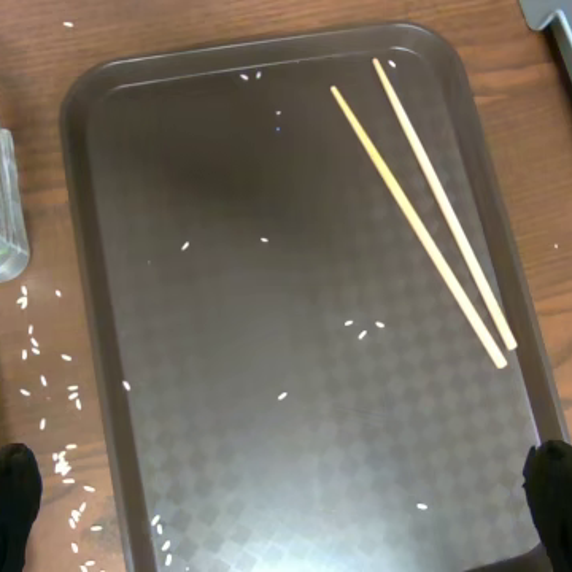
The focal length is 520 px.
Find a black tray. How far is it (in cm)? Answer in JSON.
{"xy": [350, 474], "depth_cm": 34.6}
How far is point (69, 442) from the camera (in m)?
0.336
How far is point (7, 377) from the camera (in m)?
0.339
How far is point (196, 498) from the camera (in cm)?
33.6
